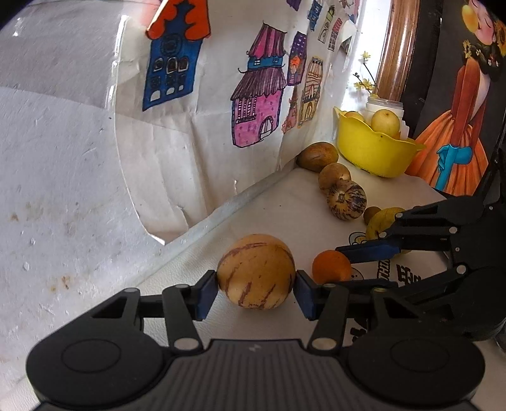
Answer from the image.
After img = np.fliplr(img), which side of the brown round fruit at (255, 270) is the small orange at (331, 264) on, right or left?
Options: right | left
left
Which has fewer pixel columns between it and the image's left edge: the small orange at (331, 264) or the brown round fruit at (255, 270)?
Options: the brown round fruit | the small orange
the brown round fruit
